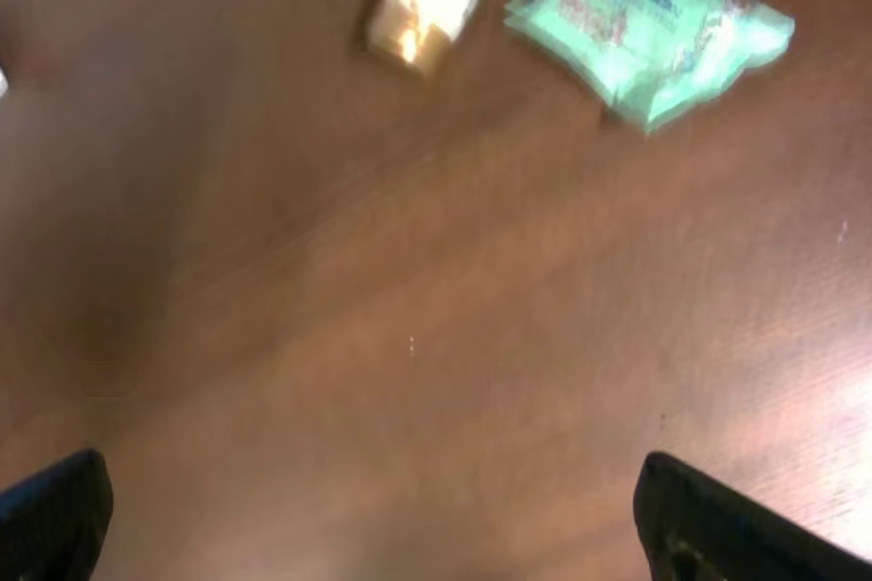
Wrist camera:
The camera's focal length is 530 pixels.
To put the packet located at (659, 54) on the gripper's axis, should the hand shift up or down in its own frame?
Move up.
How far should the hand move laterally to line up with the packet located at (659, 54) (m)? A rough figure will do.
Estimate: 0.17 m right.
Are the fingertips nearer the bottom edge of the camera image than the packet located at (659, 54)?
Yes.
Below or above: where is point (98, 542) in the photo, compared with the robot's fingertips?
Point (98, 542) appears below the robot's fingertips in the photo.
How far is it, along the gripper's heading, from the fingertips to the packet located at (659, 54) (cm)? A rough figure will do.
About 26 cm along the axis.
